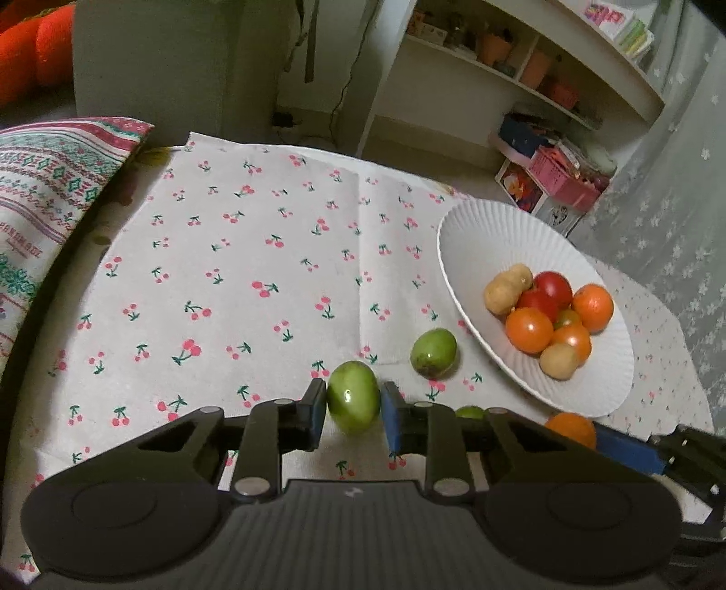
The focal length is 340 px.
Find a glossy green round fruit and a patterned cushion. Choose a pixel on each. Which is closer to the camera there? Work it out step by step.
Glossy green round fruit: at (354, 396), depth: about 14.6 cm
Patterned cushion: at (86, 156), depth: about 18.5 cm
Depths: 14.6 < 18.5
Closer to the camera: glossy green round fruit
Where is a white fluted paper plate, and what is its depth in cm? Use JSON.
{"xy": [482, 238], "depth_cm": 27.1}
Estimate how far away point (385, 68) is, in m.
0.636
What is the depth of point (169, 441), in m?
0.077
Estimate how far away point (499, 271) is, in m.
0.274
